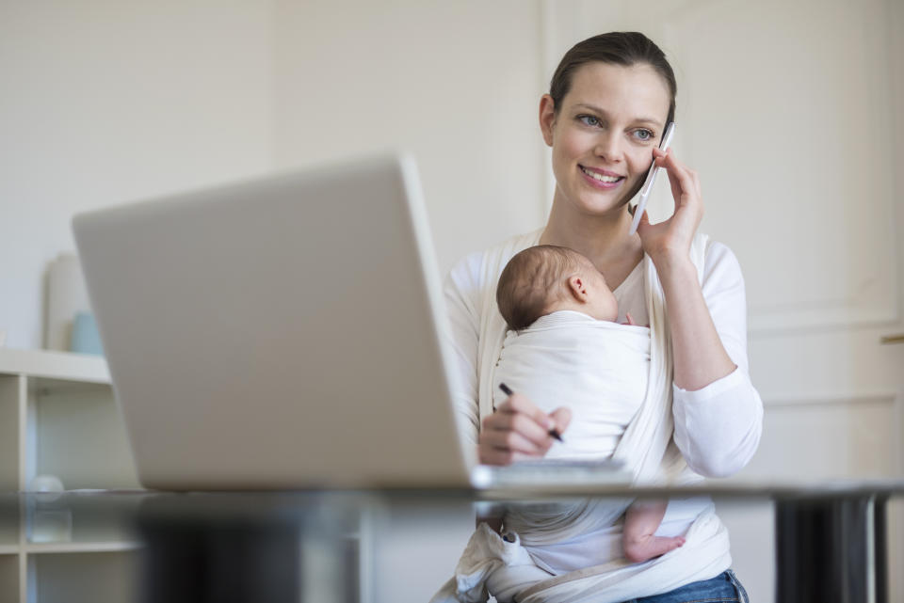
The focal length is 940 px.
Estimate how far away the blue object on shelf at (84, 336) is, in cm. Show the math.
Edge pixels: (86, 311), (86, 354)
Physical span ≈ 12.8 cm
Span in pixels = 354 - 311 = 43 px
Distance = focal length × physical span / span in pixels = 940 × 12.8 / 43 = 279.8 cm
